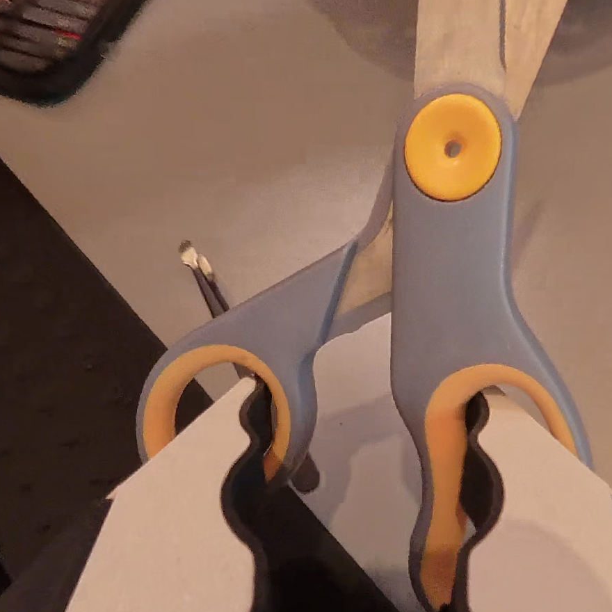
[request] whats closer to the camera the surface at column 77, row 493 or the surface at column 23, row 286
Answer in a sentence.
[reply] Looking at the surface at column 77, row 493 and the surface at column 23, row 286, what sits nearer the lens is the surface at column 77, row 493.
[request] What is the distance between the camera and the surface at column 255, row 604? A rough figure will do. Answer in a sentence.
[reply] The estimated depth of the surface at column 255, row 604 from the camera is 7 cm.
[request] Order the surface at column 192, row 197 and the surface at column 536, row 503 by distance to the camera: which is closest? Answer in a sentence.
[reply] Of the surface at column 536, row 503 and the surface at column 192, row 197, the one nearer the lens is the surface at column 536, row 503.
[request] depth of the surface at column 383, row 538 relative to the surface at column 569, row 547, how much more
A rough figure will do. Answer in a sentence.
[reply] Behind the surface at column 569, row 547, at a greater camera distance, sits the surface at column 383, row 538, by 10 cm.
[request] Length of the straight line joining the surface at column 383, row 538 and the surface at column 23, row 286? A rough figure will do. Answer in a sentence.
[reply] The straight-line distance between the surface at column 383, row 538 and the surface at column 23, row 286 is 20 cm.
